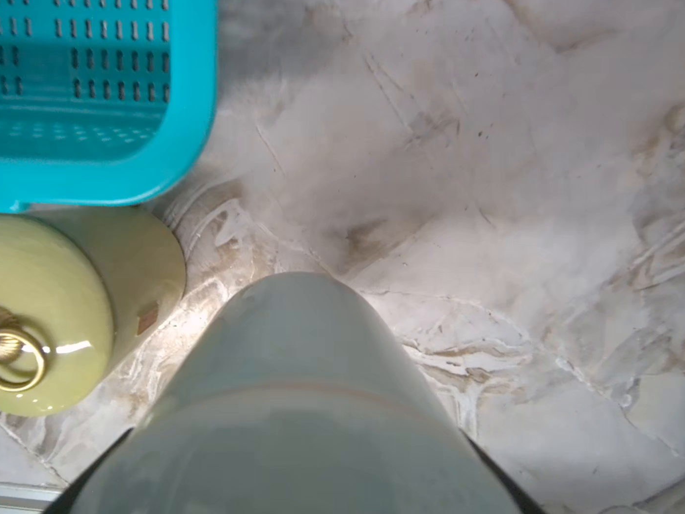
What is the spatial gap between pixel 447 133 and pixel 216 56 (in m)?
0.149

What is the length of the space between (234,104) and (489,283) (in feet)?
0.610

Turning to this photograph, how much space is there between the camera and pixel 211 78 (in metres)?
0.089

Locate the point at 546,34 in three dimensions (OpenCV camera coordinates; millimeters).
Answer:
(108, -113, 198)

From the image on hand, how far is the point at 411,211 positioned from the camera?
0.209 meters

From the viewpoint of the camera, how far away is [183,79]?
8.8 centimetres

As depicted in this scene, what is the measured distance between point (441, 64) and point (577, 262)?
5.45 inches

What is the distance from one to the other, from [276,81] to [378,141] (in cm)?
6.8

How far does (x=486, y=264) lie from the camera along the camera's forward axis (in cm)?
22.0

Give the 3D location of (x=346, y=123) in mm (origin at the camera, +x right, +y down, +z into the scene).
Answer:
(1, -73, 196)

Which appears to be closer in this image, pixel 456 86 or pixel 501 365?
pixel 456 86

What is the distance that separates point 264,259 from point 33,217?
4.66 inches

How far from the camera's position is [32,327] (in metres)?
0.107

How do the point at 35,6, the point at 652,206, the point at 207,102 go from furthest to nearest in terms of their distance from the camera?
the point at 652,206 → the point at 35,6 → the point at 207,102

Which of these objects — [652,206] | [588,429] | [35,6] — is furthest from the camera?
[588,429]

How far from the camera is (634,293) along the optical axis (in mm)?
232

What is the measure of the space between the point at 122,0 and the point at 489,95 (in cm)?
21.2

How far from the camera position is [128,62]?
17.3cm

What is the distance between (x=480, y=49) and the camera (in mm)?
196

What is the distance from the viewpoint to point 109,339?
0.120 meters

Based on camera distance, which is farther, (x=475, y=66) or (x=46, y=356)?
(x=475, y=66)

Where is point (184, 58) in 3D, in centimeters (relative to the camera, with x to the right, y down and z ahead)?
(-4.4, -5.2, 8.7)

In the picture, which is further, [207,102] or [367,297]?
[367,297]
